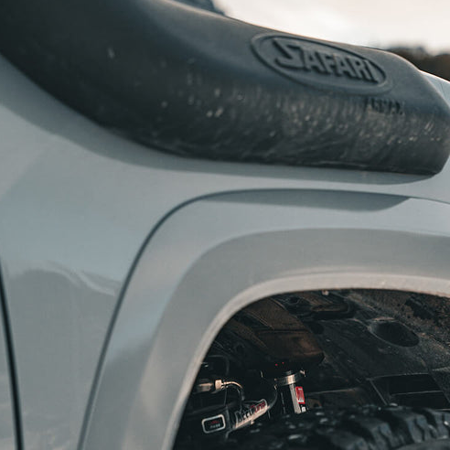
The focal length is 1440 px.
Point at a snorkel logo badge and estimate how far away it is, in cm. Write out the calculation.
Pixel: (319, 63)
Opposite edges: (251, 44), (386, 80)
Size in the image = √((386 - 251)² + (80 - 44)²) = 140 px
True size ≈ 16.0 cm
Depth = focal length × true size / size in the image = 1440 × 16.0 / 140 = 164.6 cm
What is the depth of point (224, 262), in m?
1.539
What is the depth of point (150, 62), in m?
1.492
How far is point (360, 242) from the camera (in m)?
1.659
